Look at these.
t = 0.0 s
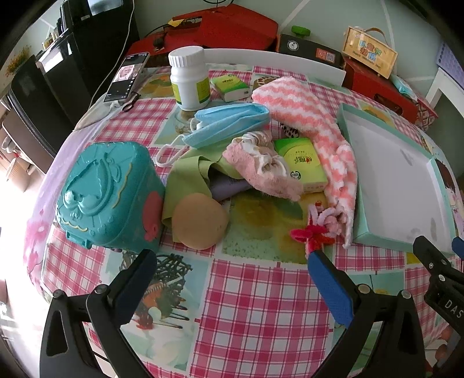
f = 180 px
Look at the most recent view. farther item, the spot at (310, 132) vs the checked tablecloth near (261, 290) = The spot at (310, 132)
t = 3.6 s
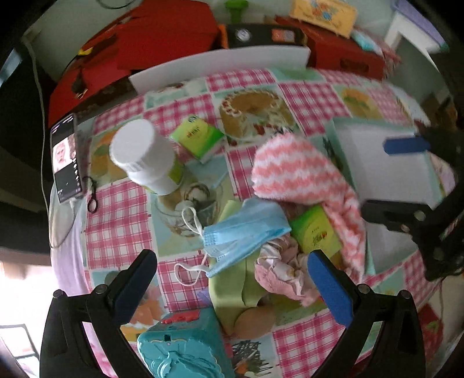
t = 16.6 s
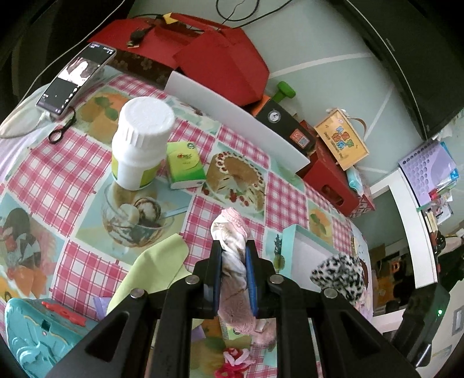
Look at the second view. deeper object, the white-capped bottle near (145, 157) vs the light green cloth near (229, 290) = The light green cloth
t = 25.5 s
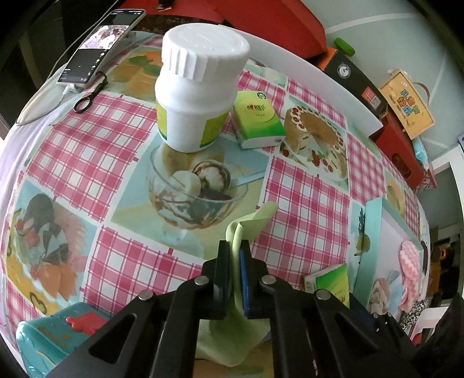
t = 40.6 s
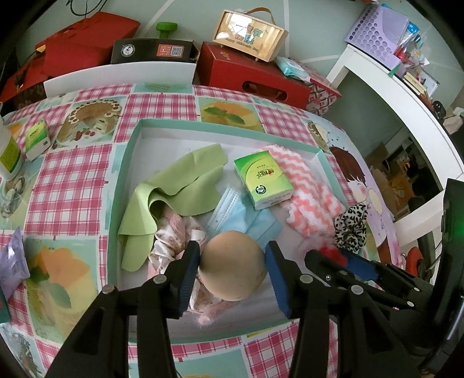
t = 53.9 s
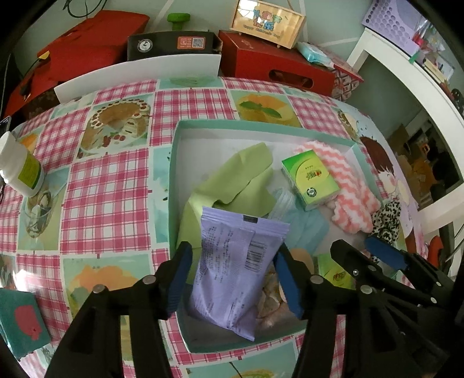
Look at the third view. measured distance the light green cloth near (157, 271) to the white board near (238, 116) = 34.3 centimetres
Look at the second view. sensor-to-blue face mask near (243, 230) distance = 15.2 centimetres
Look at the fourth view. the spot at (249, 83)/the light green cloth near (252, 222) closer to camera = The light green cloth near (252, 222)
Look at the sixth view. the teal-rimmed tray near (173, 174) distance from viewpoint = 17.3 centimetres
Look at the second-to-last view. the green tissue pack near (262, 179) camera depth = 19.0 centimetres
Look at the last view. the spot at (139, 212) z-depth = 16.8 centimetres
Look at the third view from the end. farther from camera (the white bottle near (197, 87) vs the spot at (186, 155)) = The spot at (186, 155)
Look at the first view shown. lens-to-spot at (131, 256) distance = 16.3 centimetres
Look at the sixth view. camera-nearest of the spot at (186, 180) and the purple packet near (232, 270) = The purple packet near (232, 270)
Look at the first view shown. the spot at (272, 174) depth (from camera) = 13.4 centimetres
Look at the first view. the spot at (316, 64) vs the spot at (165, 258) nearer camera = The spot at (165, 258)
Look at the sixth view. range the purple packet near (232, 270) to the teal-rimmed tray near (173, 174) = 11.3 centimetres
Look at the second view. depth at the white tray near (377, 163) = 22.5 centimetres
